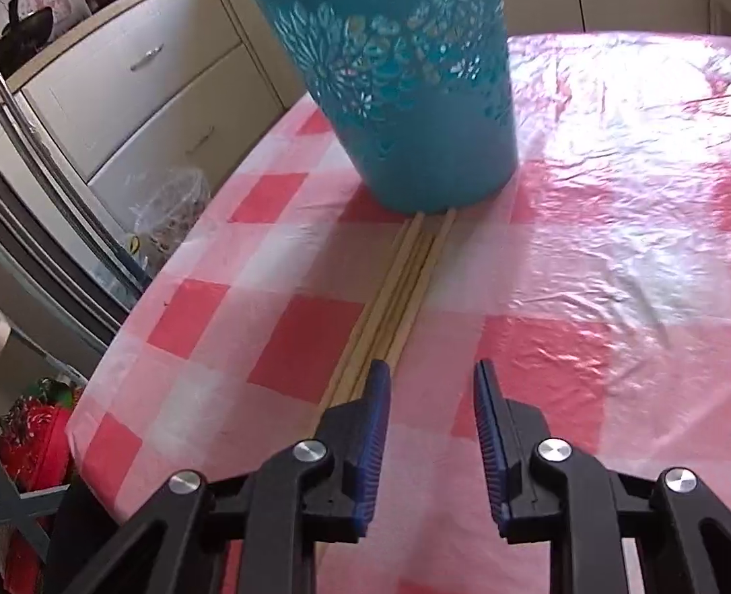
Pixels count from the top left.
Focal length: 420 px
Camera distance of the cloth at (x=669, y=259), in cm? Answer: 14.8
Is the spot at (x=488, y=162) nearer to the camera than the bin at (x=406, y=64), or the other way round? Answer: bin at (x=406, y=64)
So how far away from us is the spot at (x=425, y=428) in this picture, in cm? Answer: 15.4
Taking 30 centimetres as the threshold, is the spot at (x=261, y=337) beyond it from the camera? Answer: Nope.
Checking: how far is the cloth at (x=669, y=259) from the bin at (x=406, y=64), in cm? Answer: 14.6
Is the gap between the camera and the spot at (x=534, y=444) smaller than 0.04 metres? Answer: Nope.
